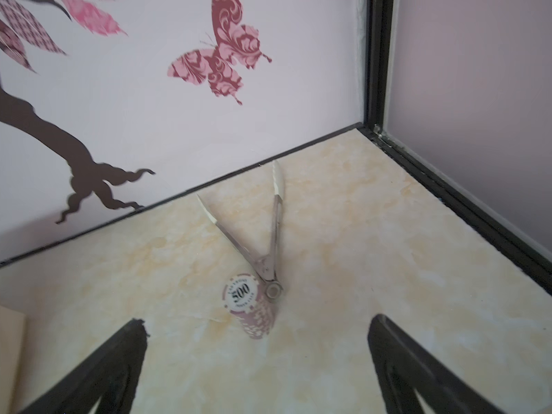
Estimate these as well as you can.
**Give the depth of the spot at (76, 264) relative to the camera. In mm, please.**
The depth is 419 mm.

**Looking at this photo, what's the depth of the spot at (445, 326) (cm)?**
Roughly 24.1 cm from the viewpoint.

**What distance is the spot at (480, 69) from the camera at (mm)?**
The spot at (480, 69) sits about 296 mm away.

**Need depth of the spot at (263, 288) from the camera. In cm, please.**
Maybe 29.2 cm.

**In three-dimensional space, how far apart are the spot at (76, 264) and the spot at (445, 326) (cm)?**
That's roughly 57.1 cm.

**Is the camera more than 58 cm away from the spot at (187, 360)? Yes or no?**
No

